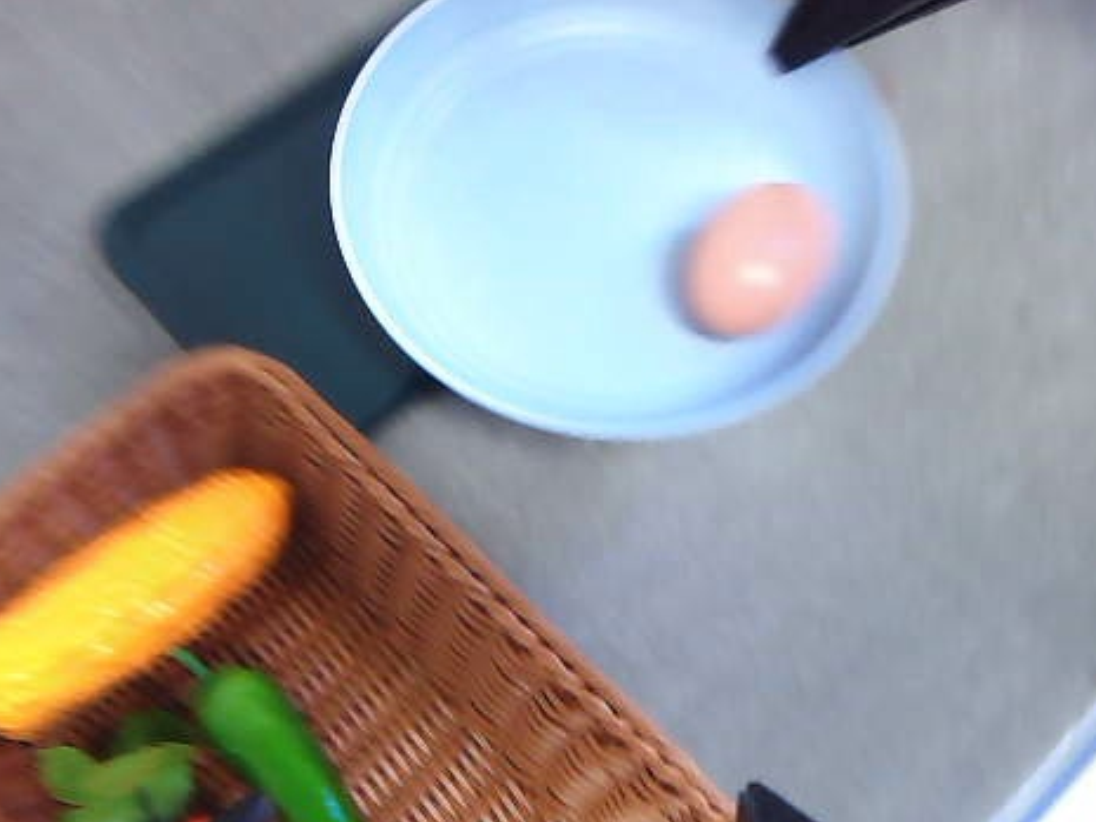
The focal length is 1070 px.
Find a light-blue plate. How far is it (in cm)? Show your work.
Position in the image: (533, 147)
Endpoints: (333, 216), (906, 216)
Apparent span = 906 - 333 = 573 px
Actual span ≈ 22.7 cm
Depth = focal length · actual span / apparent span = 1070 · 22.7 / 573 = 42.4 cm
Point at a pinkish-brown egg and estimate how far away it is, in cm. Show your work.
Position in the image: (764, 253)
Endpoints: (695, 323), (819, 200)
Apparent span = √((819 - 695)² + (323 - 200)²) = 175 px
Actual span ≈ 6.8 cm
Depth = focal length · actual span / apparent span = 1070 · 6.8 / 175 = 41.6 cm
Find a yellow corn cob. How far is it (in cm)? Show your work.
Position in the image: (121, 601)
Endpoints: (88, 546), (156, 655)
Apparent span = √((156 - 88)² + (655 - 546)²) = 128 px
Actual span ≈ 4.6 cm
Depth = focal length · actual span / apparent span = 1070 · 4.6 / 128 = 38.5 cm
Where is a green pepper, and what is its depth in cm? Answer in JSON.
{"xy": [258, 731], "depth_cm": 37.4}
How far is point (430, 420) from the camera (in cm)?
46.6
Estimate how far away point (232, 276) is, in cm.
48.9
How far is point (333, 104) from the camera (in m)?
0.523
